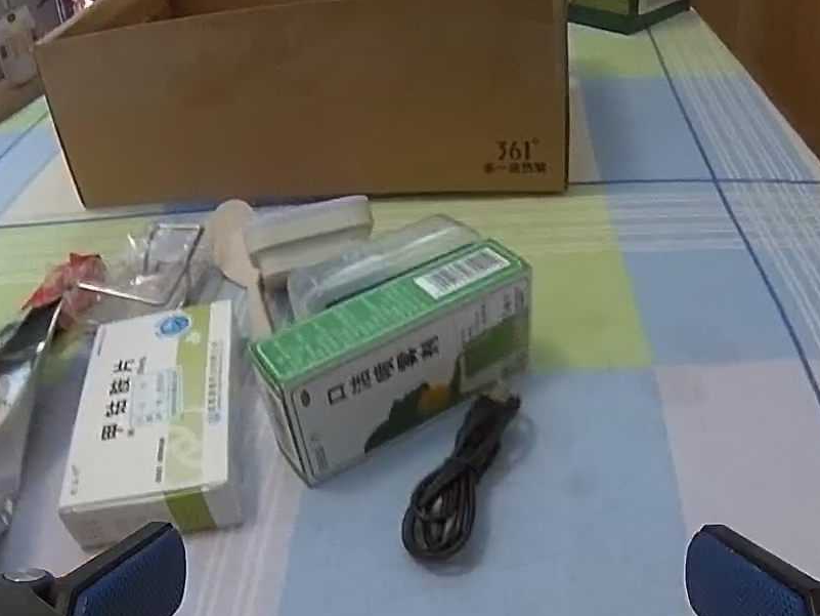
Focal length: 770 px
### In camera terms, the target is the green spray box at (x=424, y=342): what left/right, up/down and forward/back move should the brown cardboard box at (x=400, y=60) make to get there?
Right 1.6cm; down 15.9cm; back 11.3cm

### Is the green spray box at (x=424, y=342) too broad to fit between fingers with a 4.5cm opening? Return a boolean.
True

